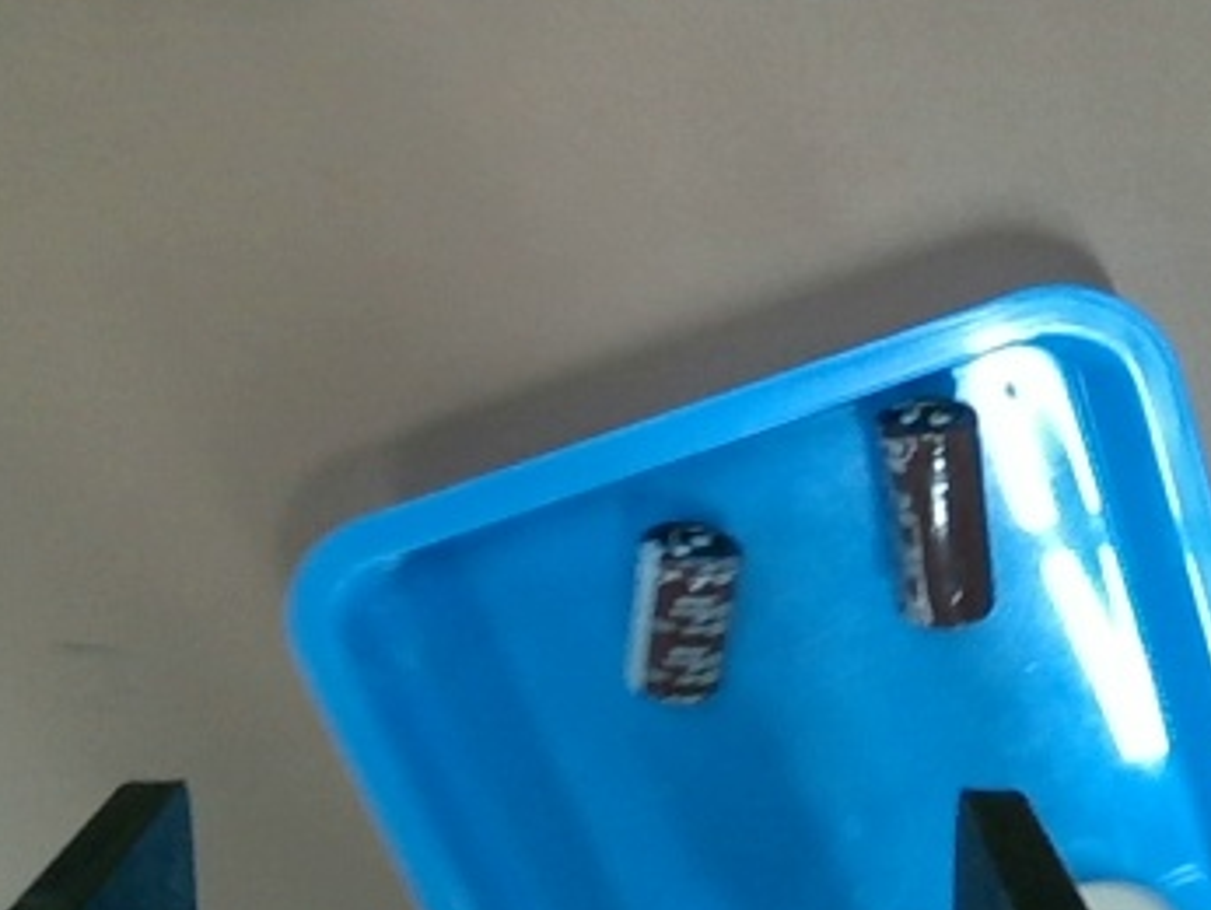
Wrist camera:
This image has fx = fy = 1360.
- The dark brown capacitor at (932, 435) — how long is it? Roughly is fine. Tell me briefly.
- Somewhere around 7cm.
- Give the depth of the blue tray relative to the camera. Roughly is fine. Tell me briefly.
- Somewhere near 45cm.
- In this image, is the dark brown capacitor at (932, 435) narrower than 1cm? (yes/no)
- No.
